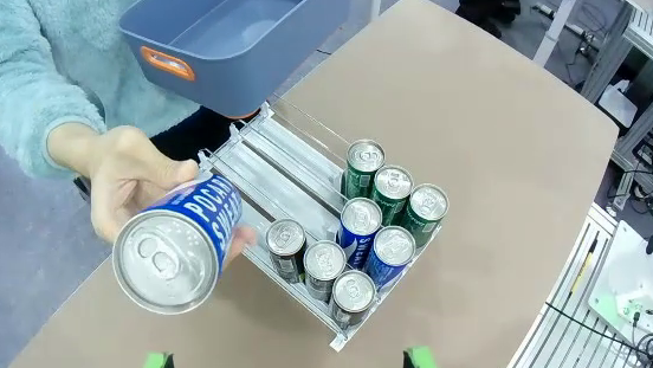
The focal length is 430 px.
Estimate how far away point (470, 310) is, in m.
0.607
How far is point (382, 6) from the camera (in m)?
2.207
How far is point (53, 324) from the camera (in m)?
0.620
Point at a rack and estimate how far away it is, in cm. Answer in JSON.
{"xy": [286, 178], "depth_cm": 70.7}
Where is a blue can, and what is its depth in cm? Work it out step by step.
Position in the image: (361, 213)
Opposite edges: (341, 225), (372, 238)
Apparent size = √((372 − 341)² + (238 − 225)²) = 34 px
Physical size ≈ 4.2 cm
Depth = focal length × physical size ÷ apparent size = 430 × 4.2 ÷ 34 = 53.1 cm
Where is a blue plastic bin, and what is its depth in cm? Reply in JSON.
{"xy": [224, 32], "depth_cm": 55.5}
